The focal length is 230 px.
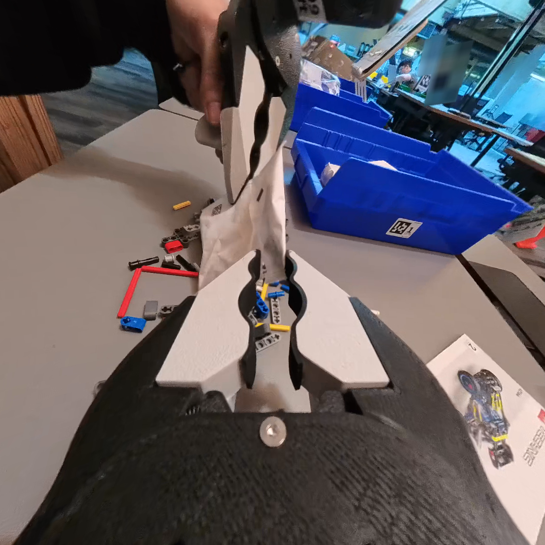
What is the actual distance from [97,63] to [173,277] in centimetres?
21.9

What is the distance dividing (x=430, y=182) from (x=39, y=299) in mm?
384

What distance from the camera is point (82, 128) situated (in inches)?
70.30

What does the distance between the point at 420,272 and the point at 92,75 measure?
401.0 cm

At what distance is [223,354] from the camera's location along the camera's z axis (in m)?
0.07

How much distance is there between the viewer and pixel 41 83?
21.2cm

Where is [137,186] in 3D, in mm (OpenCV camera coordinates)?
(-166, -106, 281)

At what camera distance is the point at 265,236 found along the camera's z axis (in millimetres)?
146

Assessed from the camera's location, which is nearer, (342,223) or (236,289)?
(236,289)

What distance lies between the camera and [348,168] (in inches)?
9.82

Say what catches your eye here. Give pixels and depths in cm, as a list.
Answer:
- bag (250, 224): 16.8 cm
- instruction booklet (486, 413): 19.3 cm

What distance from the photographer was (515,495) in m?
0.16

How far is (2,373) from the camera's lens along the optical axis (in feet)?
0.43

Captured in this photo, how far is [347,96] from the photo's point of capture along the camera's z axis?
717 millimetres

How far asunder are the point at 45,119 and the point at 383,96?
4323 mm

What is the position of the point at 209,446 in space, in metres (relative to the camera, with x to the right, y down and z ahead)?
(-0.013, 0.036, 0.047)

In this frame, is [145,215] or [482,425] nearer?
[482,425]

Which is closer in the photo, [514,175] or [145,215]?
[145,215]
